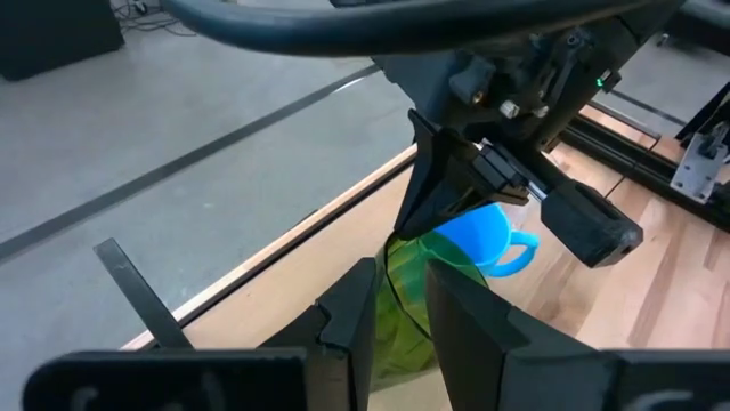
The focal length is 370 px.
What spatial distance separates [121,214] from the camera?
1.461 meters

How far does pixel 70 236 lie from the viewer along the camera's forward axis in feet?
4.499

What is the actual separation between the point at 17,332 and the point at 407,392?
1410mm

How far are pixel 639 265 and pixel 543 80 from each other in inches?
17.16

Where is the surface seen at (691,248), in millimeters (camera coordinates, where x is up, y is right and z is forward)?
(-53, 444, 501)

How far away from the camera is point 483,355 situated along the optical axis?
6.4 centimetres

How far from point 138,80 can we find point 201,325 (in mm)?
2228

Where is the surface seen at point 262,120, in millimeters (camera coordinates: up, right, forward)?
(471, -555, 1948)

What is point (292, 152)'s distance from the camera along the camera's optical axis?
1.811 meters

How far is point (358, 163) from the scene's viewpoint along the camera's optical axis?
1.803 meters

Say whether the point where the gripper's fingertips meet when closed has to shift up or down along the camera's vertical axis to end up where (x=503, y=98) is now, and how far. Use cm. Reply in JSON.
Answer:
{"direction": "up", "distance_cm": 6.5}

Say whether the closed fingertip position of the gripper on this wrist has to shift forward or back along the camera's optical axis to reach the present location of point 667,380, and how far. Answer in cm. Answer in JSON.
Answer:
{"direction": "back", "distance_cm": 7.4}

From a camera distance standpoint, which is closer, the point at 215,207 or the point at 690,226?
the point at 690,226

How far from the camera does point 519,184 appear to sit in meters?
0.194

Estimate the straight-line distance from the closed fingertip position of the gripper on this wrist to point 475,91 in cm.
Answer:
8.3

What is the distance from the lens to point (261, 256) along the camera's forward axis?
1.273 feet

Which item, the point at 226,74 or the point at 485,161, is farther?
the point at 226,74

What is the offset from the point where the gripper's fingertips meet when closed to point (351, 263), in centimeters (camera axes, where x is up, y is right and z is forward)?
(-3.7, -2.7, 27.9)

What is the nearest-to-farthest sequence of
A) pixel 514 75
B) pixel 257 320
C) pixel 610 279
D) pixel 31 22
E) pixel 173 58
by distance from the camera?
pixel 514 75, pixel 257 320, pixel 610 279, pixel 31 22, pixel 173 58

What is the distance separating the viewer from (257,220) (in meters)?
1.510

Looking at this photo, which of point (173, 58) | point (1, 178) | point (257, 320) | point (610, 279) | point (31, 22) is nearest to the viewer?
point (257, 320)

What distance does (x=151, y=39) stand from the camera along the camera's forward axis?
2345 mm

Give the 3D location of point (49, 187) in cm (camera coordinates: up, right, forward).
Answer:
(9.1, -131.2, 150.5)

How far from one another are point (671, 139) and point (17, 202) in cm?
207.6

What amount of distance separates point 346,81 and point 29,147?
5.280 feet

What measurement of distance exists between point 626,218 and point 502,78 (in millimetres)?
81

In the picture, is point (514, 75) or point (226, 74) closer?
point (514, 75)
